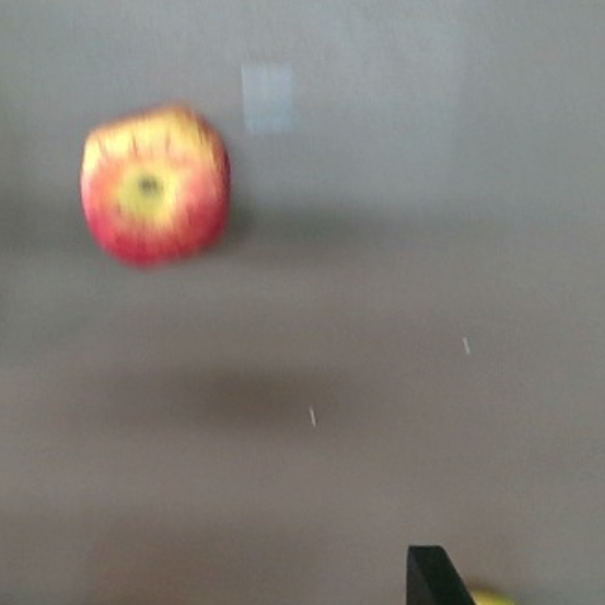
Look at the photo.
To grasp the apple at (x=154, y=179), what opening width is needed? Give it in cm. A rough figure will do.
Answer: approx. 6 cm
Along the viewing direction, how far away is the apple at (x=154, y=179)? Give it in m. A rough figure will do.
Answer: approx. 0.30 m
